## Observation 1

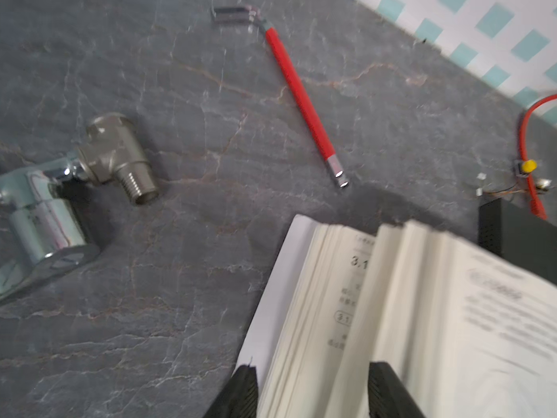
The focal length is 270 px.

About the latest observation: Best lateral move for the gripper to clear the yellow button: left.
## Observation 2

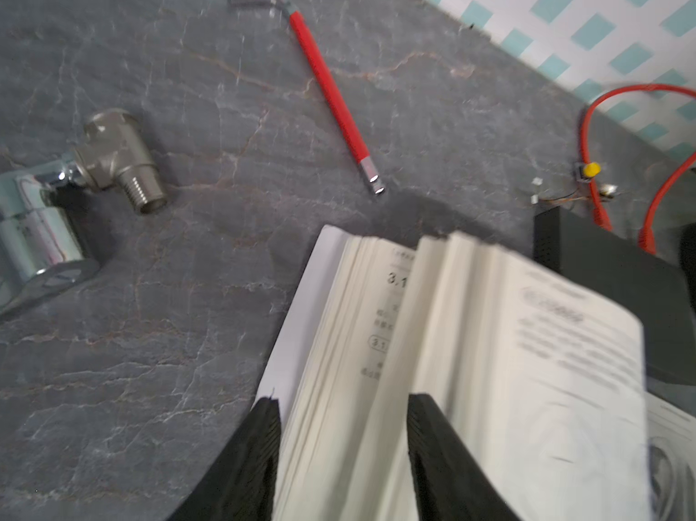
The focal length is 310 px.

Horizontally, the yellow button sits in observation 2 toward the right.
